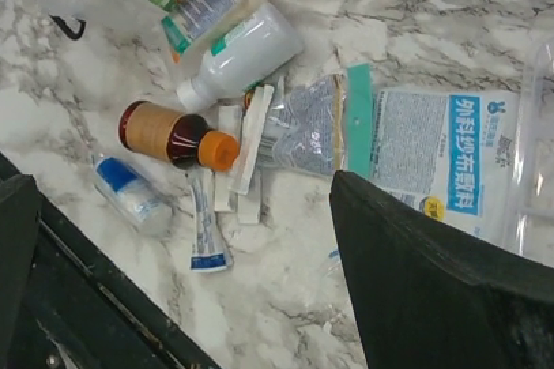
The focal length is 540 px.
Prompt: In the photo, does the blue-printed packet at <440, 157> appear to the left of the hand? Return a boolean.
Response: False

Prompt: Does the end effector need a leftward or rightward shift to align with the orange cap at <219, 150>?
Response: Looks like right.

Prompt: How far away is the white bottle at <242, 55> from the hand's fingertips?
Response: Approximately 0.252 meters.

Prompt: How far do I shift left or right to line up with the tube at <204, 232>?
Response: From here, 0.007 meters right.

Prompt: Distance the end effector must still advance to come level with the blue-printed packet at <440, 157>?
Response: About 0.100 meters.

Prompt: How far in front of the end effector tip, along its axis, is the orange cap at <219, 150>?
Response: Around 0.152 meters forward.

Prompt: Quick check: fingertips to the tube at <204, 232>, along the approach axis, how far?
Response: 0.113 meters or so.

